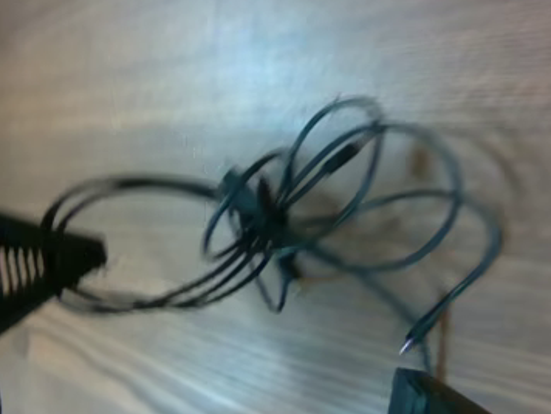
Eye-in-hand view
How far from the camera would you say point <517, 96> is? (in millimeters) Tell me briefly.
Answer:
About 275 mm from the camera.
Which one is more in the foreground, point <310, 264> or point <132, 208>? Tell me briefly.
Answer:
That's point <310, 264>.
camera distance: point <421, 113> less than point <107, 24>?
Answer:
Yes
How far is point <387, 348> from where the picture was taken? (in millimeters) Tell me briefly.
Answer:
320 mm.
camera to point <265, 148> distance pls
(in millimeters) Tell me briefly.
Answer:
Looks like 361 mm.
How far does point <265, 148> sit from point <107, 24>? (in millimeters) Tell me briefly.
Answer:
They're about 217 mm apart.
